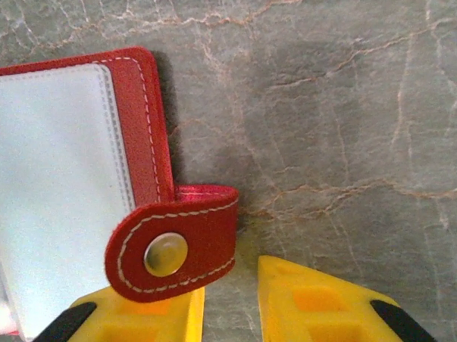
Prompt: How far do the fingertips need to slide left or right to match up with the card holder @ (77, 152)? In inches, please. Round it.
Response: Roughly 2 in to the left.

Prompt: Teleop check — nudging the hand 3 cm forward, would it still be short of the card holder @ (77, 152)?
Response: no

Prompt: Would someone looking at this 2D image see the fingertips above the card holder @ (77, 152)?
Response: No.

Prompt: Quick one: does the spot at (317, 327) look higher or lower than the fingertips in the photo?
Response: The spot at (317, 327) is lower in the photo.

